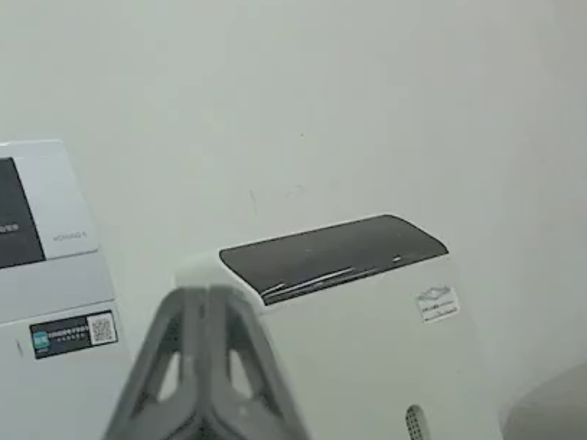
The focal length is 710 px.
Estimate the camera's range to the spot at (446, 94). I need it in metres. 1.610 metres
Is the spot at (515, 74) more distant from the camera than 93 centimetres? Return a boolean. true
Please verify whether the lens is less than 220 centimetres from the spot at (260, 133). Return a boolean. true
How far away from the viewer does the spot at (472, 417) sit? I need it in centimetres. 97.6 centimetres
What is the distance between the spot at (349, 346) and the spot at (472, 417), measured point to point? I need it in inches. 9.5 inches
